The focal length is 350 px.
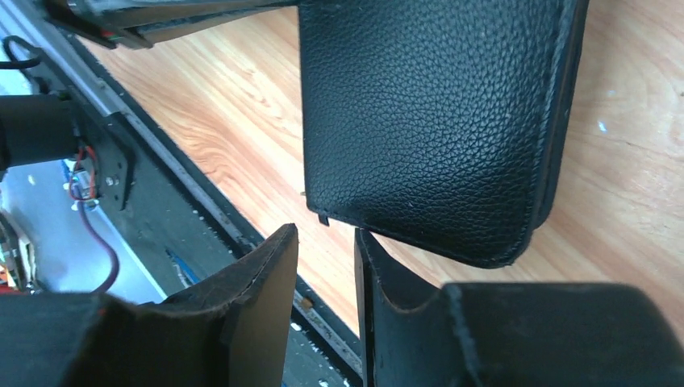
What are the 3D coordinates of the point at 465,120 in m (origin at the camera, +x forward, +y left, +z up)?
(0.117, -0.043, 0.024)

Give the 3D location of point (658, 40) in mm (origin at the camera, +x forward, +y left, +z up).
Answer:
(103, -96, 45)

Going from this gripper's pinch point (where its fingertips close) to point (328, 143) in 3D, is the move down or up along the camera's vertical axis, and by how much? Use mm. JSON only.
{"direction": "up", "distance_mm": 39}

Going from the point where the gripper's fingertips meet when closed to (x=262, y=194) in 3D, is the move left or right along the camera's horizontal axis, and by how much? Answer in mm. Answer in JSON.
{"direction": "left", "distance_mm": 43}

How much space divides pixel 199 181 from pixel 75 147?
0.531 ft

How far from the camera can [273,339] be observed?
0.099 meters

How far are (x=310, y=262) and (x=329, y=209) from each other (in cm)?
6.0

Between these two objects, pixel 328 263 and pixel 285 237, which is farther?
pixel 328 263

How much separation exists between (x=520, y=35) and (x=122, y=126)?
32.5 cm

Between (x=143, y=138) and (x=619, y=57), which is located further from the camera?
(x=143, y=138)

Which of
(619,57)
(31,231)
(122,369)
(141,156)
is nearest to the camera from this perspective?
(122,369)

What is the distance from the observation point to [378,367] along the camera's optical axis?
2.71 inches

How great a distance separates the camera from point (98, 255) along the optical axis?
42.8 cm

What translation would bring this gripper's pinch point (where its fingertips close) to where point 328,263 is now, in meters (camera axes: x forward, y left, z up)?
(0.054, 0.000, -0.024)

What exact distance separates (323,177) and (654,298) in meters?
0.132

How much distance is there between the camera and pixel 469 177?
120 mm

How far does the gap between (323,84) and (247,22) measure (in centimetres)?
7.8

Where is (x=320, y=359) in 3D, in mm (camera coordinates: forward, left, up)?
(231, 12, -113)

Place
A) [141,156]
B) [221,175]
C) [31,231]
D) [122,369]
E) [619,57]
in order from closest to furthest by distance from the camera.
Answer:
[122,369]
[619,57]
[221,175]
[141,156]
[31,231]

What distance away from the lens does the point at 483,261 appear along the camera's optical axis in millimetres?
123

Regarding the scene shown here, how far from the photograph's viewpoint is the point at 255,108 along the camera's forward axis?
207mm

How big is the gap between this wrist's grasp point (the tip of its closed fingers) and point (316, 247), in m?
0.059

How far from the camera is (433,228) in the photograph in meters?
0.132

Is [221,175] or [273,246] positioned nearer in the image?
[273,246]

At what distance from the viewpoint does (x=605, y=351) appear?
30mm

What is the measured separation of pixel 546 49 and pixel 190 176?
0.839 feet

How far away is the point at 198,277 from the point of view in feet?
0.973
